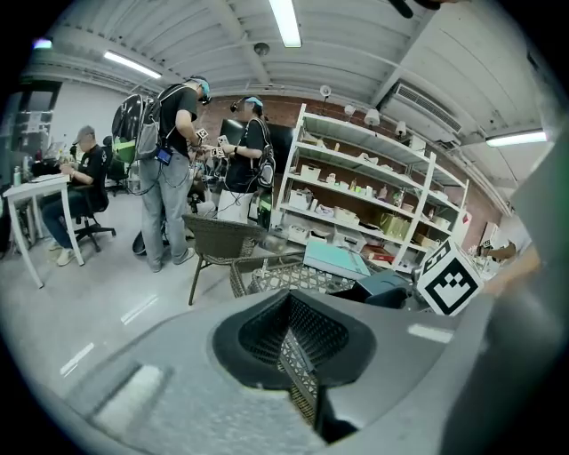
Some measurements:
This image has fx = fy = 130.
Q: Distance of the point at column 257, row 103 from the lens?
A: 0.88 metres
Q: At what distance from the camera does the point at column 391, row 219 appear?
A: 1.58 metres
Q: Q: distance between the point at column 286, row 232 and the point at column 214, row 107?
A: 3.05 metres
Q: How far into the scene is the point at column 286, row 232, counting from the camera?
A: 1.91 metres
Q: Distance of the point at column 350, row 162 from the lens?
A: 1.62 metres
